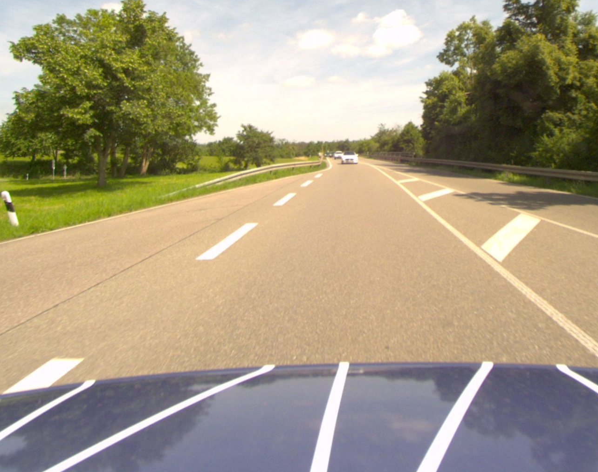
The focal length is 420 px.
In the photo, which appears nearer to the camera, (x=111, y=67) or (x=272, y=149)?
(x=111, y=67)

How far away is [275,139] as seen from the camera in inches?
2728

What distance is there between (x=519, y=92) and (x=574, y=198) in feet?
38.5

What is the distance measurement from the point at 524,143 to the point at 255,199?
17484 mm

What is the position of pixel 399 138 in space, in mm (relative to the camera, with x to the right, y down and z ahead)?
(17551, -16925, 70362)

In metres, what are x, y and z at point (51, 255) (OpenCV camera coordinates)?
(-4.30, 0.25, 8.20)

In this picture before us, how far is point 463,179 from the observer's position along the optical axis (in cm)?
2123

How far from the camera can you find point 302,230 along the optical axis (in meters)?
9.05

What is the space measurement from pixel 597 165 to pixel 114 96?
2464 centimetres

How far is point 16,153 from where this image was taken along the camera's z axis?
72373 millimetres

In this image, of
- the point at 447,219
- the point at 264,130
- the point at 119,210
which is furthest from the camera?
the point at 264,130

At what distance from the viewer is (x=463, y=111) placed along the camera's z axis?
103ft

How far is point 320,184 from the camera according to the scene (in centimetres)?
1943

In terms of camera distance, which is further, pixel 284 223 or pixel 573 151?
pixel 573 151

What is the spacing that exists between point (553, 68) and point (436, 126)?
700 inches

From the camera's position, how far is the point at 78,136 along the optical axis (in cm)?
2435

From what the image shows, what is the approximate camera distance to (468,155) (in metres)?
30.9

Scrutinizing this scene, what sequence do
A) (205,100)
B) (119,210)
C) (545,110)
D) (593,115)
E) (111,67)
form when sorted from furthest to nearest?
(205,100), (111,67), (545,110), (593,115), (119,210)

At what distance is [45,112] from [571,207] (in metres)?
24.1

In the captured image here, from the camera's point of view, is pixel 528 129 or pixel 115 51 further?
pixel 115 51

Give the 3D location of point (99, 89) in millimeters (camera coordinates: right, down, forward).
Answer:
(-10995, -8195, 23698)

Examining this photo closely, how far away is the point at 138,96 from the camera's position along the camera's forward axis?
27.5 metres

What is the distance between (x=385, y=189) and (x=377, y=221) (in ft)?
23.8
